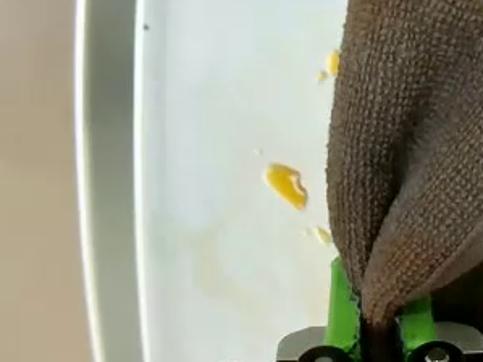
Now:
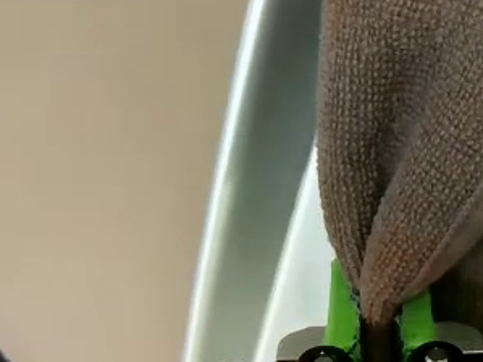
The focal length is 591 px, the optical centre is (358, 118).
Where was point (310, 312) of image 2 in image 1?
[164, 242]
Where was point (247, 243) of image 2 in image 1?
[115, 197]
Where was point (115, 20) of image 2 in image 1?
[45, 94]
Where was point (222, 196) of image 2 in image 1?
[91, 164]
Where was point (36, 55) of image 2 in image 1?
[8, 135]
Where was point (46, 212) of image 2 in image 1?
[28, 248]
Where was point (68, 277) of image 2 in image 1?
[48, 293]
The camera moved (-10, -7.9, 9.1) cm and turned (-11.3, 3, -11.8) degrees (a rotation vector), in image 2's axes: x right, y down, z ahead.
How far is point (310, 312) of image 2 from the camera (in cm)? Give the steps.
In image 1: (164, 242)
Lens distortion: too large to triangulate
Estimated depth ≈ 18.7 cm
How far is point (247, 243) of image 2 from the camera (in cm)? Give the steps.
In image 1: (115, 197)
Lens distortion: too large to triangulate
Estimated depth ≈ 17.6 cm
